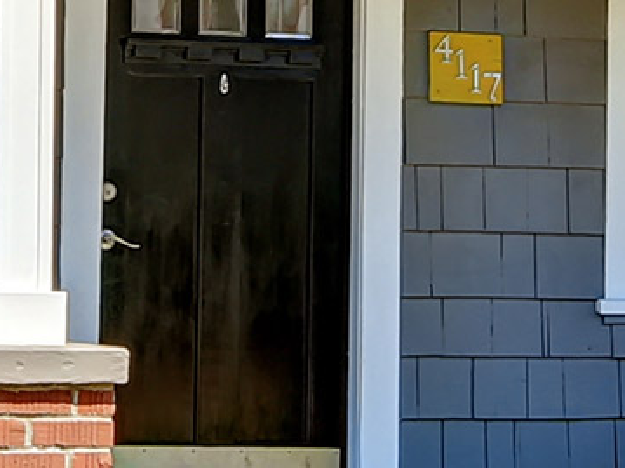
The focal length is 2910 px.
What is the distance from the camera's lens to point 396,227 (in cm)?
593

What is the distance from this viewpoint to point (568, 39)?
6.01 metres

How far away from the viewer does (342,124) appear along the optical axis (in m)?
6.01

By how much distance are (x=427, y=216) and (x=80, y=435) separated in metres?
1.75

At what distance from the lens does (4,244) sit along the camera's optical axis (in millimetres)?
4313

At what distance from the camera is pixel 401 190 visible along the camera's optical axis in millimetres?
5922

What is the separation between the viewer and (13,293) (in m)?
4.31

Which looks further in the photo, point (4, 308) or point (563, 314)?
point (563, 314)

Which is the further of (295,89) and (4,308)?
(295,89)

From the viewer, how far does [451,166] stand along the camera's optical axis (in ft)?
19.5

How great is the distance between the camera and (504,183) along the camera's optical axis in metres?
5.99

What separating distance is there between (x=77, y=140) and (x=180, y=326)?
1.59 feet

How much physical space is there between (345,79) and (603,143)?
55 centimetres

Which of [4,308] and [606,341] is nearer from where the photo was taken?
[4,308]

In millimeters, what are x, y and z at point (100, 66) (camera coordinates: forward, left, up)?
(5612, 411, 323)

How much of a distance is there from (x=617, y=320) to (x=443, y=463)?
47cm

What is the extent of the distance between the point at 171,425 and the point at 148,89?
0.71 m

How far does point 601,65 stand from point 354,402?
2.84 feet

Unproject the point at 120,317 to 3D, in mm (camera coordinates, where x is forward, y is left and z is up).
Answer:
(5979, 395, -172)

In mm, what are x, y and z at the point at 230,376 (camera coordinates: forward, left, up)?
(6095, 172, -299)

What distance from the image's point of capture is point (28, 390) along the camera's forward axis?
429 cm
